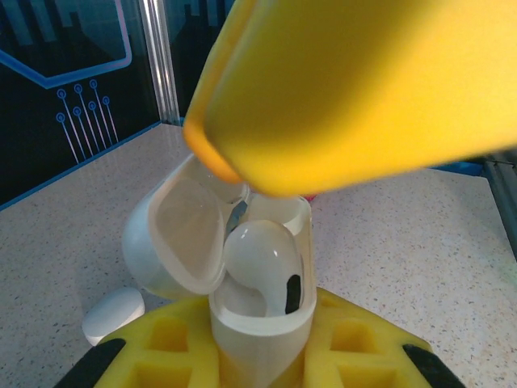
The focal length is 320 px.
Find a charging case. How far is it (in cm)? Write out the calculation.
Pixel: (178, 226)
Edge pixels: (163, 180), (309, 330)
Apparent span = sqrt((309 - 163)^2 + (330 - 180)^2) = 209 px
Real span: about 4.0 cm
Depth = focal length * real span / apparent span = 320 * 4.0 / 209 = 6.1 cm
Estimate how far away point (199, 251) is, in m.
0.060
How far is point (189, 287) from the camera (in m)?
0.052
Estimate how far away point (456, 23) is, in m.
0.026
